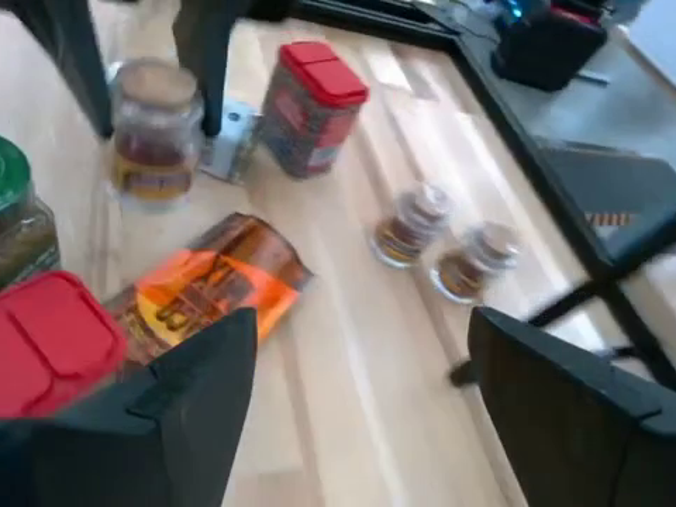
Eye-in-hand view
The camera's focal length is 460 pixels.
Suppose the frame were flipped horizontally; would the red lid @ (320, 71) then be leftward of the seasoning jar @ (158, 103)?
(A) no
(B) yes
B
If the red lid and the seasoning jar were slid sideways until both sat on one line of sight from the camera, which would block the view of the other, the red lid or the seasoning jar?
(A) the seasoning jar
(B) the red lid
A
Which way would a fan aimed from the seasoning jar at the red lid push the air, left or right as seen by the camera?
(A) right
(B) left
A
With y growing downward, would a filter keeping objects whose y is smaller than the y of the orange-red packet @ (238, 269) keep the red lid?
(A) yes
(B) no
A
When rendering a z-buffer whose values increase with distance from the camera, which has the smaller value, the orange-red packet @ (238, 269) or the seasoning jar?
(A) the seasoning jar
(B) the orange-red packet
A
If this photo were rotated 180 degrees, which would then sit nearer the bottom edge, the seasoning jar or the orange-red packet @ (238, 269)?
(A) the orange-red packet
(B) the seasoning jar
B
